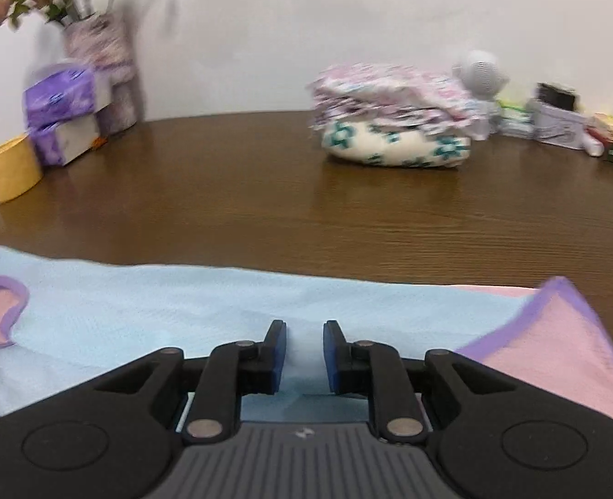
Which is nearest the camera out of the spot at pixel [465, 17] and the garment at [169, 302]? The garment at [169, 302]
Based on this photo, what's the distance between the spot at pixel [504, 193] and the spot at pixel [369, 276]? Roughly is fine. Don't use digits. One hundred ninety-two millimetres
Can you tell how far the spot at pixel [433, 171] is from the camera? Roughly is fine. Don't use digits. Three hundred thirty-seven millimetres
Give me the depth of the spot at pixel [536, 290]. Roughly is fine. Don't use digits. One hundred eighty-nine millimetres
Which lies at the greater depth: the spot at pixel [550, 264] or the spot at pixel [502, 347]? The spot at pixel [550, 264]
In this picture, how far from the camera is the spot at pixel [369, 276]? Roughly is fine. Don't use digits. Two hundred fifteen millimetres
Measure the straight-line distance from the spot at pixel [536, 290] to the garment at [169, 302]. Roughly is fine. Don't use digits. Two hundred thirty-six millimetres
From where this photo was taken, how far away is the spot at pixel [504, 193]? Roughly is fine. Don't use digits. Two hundred ninety-eight millimetres
